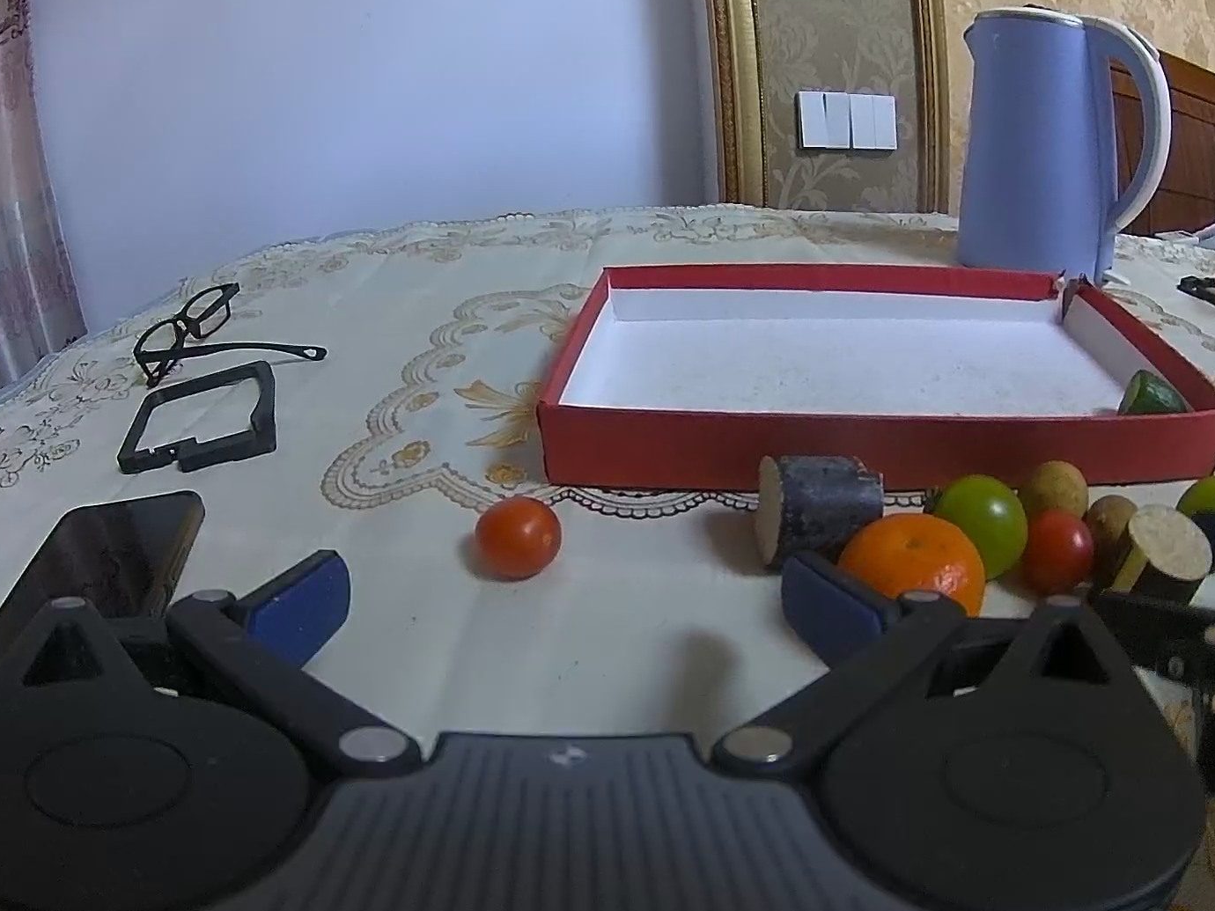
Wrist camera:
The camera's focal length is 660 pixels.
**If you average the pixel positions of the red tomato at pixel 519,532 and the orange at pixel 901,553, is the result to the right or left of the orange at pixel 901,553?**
left

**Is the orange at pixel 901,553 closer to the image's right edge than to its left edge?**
yes

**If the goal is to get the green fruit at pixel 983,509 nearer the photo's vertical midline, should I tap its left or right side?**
right

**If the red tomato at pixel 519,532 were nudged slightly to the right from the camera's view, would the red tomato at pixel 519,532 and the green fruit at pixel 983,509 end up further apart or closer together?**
closer together

